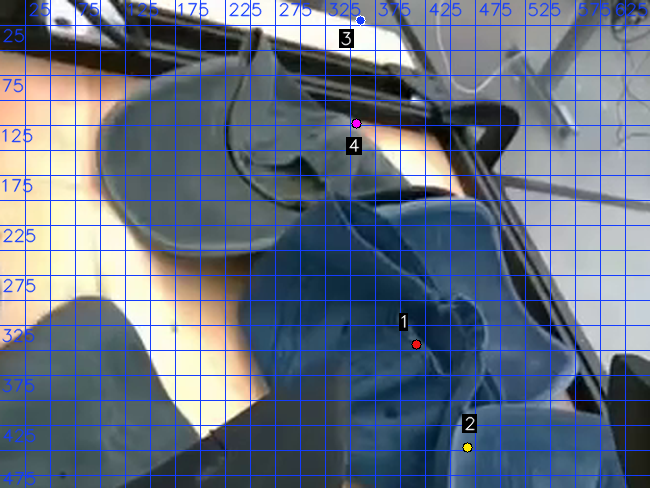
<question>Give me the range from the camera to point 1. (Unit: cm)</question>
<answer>38.6</answer>
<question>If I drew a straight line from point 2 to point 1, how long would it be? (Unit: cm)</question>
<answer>9.7</answer>
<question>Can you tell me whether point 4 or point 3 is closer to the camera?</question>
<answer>point 4</answer>
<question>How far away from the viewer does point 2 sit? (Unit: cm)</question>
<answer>29.7</answer>
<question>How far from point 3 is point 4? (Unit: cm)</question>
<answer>254.0</answer>
